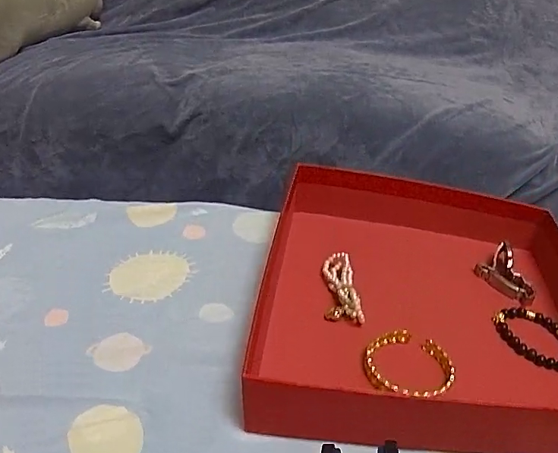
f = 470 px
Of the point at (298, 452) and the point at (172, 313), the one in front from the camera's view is the point at (298, 452).
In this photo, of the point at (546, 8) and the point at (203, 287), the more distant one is the point at (546, 8).
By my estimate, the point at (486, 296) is 35.1 cm from the camera.
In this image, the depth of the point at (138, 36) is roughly 101.6 cm.
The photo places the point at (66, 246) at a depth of 36.9 cm.
